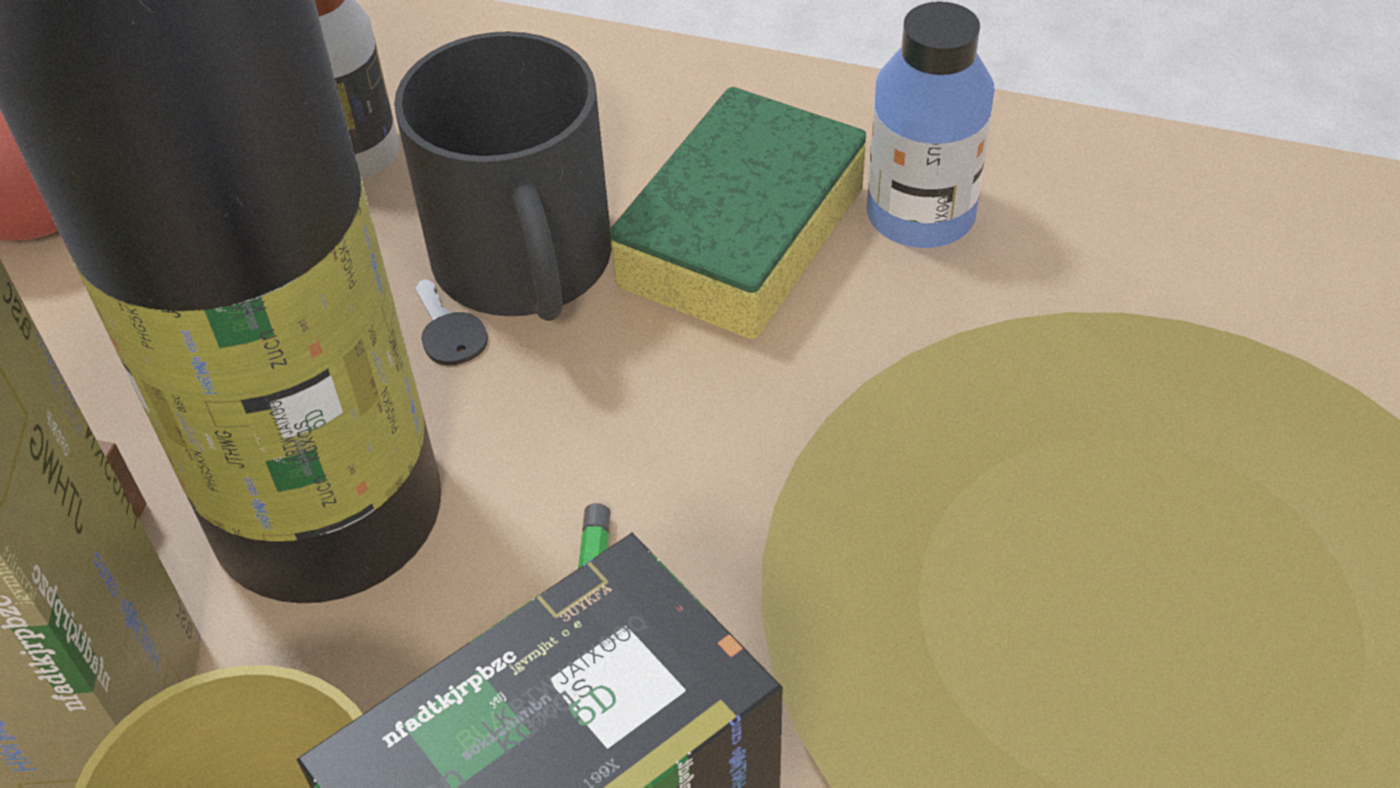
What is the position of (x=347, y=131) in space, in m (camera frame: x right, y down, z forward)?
(-0.104, -0.078, 0.457)

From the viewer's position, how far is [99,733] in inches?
18.34

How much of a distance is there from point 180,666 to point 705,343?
0.238 m

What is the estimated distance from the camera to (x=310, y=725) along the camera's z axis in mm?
454

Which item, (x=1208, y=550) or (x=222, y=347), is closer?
(x=222, y=347)

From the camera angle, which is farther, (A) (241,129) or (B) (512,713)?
(A) (241,129)

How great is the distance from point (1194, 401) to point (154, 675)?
1.273 ft

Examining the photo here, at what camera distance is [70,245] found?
43.8 centimetres

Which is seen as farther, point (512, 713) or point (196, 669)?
point (196, 669)

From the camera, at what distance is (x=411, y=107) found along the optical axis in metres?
0.620

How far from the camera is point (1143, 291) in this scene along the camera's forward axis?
0.645 meters

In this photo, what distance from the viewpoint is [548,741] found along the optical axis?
0.345 m

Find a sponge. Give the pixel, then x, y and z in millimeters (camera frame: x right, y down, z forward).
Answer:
(739, 211), at (16, -75, 634)

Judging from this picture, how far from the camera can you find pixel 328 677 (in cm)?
53.9

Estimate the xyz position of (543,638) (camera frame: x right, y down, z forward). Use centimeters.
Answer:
(-3.7, 5.7, 36.2)

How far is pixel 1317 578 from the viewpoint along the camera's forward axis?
54.8 centimetres

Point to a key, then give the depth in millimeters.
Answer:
[449,331], 638 millimeters

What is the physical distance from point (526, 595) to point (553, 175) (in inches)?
6.36

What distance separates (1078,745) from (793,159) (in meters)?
0.272
